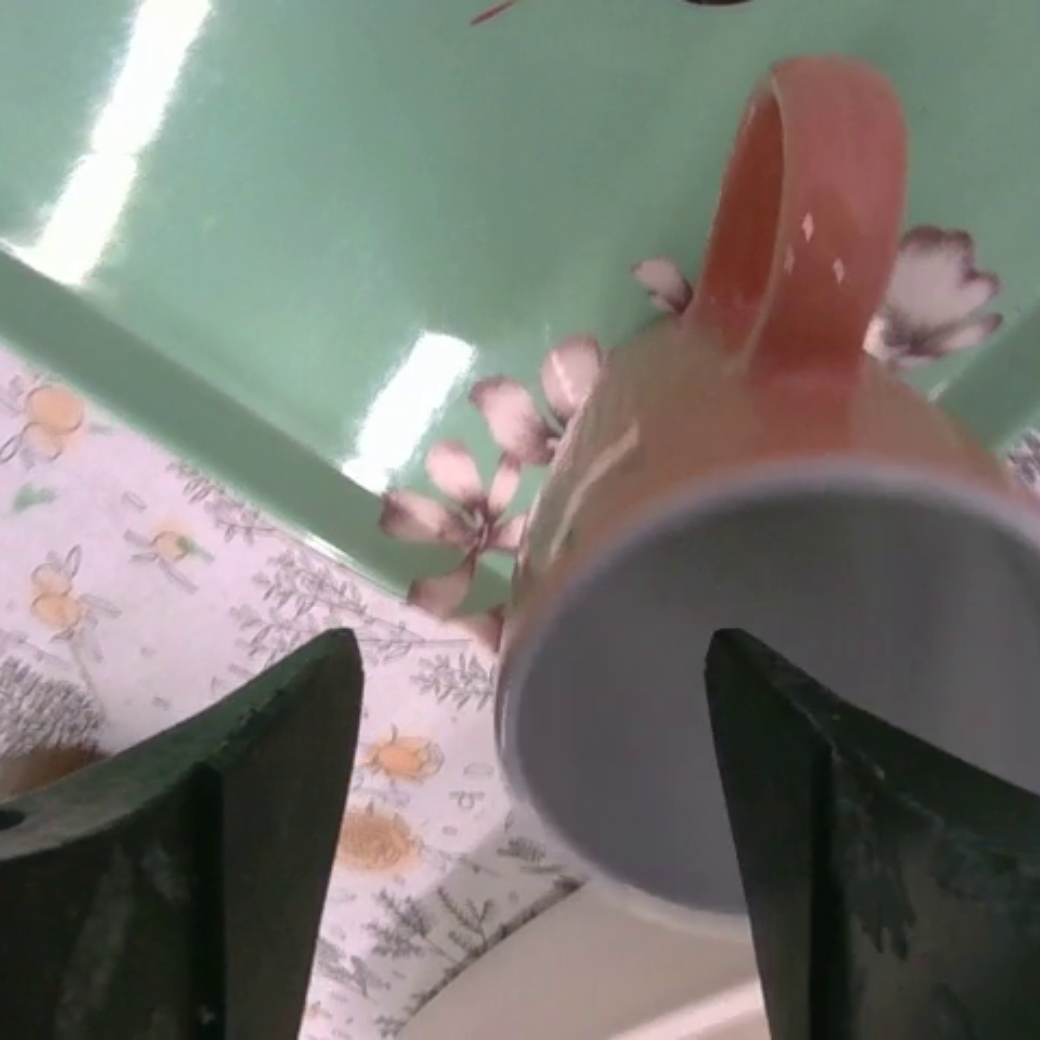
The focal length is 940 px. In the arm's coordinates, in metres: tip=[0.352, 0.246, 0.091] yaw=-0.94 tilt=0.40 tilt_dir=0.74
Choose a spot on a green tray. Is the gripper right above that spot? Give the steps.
Green tray: at (477, 196)
Spot straight below the gripper: (532, 645)
Error right in the image ≈ -0.015 m
Error up in the image ≈ 0.058 m
Image right, in the arm's axes = (cos(yaw), sin(yaw)) = (cos(-0.94), sin(-0.94)) = (0.590, -0.808)
Image up, in the arm's axes = (-sin(yaw), cos(yaw)) = (0.808, 0.590)
Move = error right * image right + error up * image up = -0.015 * (0.590, -0.808) + 0.058 * (0.808, 0.590) = (0.038, 0.046) m
Goal = tip + move = (0.352, 0.246) + (0.038, 0.046) = (0.390, 0.292) m
Length of the move = sqrt(0.038^2 + 0.046^2) = 0.060 m
Lined up (within 0.02 m)? 0.060 >= 0.02, so no
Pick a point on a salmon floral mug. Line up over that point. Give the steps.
Salmon floral mug: at (778, 432)
Spot straight below the gripper: (532, 645)
Error right in the image ≈ 0.031 m
Error up in the image ≈ 0.044 m
Image right, in the arm's axes = (cos(yaw), sin(yaw)) = (cos(-0.94), sin(-0.94)) = (0.590, -0.808)
Image up, in the arm's axes = (-sin(yaw), cos(yaw)) = (0.808, 0.590)
Move = error right * image right + error up * image up = 0.031 * (0.590, -0.808) + 0.044 * (0.808, 0.590) = (0.054, 0.001) m
Goal = tip + move = (0.352, 0.246) + (0.054, 0.001) = (0.406, 0.247) m
Length of the move = sqrt(0.054^2 + 0.001^2) = 0.054 m
Lined up already (within 0.02 m)? 0.054 >= 0.02, so no
